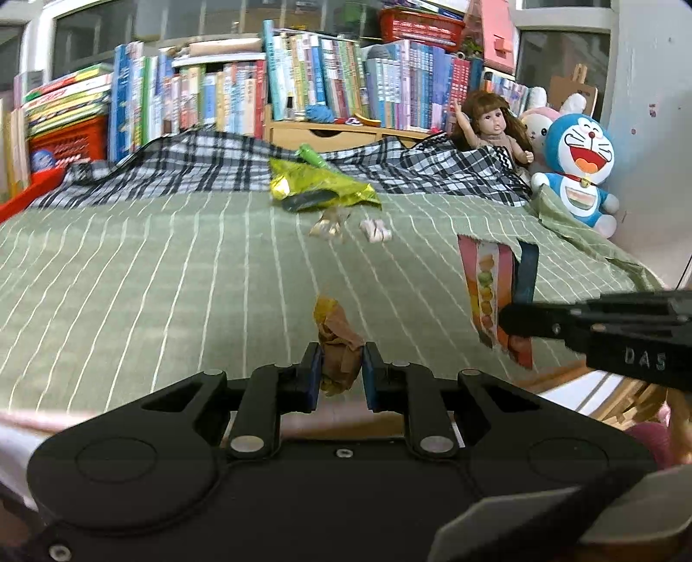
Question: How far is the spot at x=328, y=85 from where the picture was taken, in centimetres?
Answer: 67.0 cm

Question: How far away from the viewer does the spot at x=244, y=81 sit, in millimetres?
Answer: 586 mm

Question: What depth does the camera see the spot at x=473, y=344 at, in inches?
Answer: 9.2 in

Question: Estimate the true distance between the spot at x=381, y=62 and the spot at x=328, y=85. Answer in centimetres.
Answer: 13.5 cm

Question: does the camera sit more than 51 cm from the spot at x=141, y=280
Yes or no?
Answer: no

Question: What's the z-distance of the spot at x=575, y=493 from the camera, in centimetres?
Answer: 3.5 cm

